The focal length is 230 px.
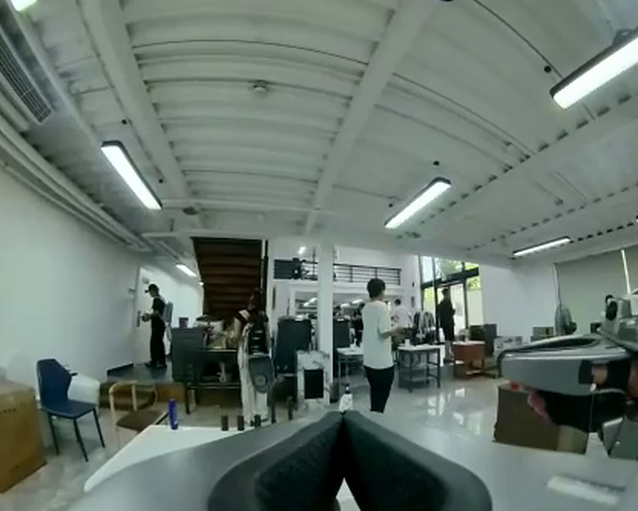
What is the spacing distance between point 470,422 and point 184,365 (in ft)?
12.033

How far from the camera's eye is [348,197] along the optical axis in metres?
3.074

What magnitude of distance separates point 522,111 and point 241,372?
3.831 metres

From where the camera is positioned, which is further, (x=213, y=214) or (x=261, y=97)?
(x=213, y=214)

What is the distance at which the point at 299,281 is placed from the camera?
472.9 centimetres

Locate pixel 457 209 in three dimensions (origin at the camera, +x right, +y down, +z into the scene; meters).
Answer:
(1.885, -0.693, 2.881)

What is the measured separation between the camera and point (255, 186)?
9.350ft

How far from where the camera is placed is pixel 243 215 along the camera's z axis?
362.4 centimetres

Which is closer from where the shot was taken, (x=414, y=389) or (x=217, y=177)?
(x=217, y=177)

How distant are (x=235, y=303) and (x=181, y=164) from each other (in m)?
3.074

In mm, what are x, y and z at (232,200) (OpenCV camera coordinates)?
(-1115, -727, 2960)

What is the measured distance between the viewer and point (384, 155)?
2.262 m

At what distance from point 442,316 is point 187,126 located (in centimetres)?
538.3

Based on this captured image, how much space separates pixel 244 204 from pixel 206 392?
2.708 m

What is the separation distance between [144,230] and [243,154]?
231.4cm

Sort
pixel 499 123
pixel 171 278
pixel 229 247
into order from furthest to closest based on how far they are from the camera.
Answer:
pixel 171 278 > pixel 229 247 > pixel 499 123

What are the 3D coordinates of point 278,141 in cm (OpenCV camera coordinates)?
(-39.0, -107.5, 213.8)

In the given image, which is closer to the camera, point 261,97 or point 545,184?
point 261,97

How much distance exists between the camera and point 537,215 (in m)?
2.809

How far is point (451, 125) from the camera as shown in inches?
68.09

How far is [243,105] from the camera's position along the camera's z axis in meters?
1.704

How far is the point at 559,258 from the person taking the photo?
379.6 cm

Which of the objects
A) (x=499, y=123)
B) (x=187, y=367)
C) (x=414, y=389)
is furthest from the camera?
(x=414, y=389)
